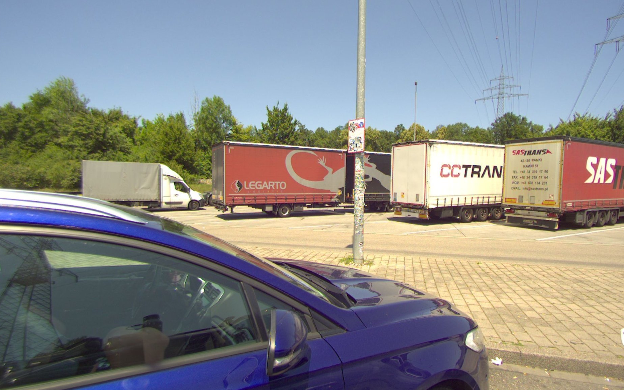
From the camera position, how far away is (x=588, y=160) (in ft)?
50.6

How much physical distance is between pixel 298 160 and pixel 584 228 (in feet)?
46.8

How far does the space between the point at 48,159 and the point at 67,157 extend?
715cm

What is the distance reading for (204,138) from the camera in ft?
136

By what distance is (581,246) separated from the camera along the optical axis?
999cm

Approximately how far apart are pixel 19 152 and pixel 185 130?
1744 centimetres

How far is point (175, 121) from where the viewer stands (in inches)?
1700

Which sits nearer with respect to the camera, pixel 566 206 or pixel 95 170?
pixel 566 206

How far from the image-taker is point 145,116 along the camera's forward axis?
1765 inches

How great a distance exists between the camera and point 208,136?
40490 mm

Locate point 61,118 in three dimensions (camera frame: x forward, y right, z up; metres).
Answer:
(42.86, -32.07, 9.34)

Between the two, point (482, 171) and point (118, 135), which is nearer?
point (482, 171)

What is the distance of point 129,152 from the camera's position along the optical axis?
37.8m

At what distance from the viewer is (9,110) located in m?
39.8

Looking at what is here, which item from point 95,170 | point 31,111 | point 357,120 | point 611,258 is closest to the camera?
point 357,120

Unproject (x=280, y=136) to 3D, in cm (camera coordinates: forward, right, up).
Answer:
(4392, -411, 738)

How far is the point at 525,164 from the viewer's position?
15.3m

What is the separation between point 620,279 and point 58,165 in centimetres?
3545

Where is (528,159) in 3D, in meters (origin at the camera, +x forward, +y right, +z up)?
(15.19, 9.98, 1.58)

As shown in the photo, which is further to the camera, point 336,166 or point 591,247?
point 336,166

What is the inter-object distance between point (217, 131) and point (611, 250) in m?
38.3

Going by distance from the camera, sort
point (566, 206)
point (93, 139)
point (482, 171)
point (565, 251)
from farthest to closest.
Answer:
1. point (93, 139)
2. point (482, 171)
3. point (566, 206)
4. point (565, 251)

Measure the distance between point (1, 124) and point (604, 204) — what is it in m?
54.5
